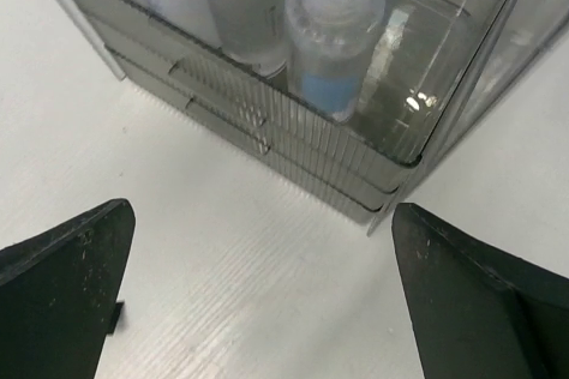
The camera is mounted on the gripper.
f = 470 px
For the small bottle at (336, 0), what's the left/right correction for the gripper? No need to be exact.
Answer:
Maybe 1 in to the right.
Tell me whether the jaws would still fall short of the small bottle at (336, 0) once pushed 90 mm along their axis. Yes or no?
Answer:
no
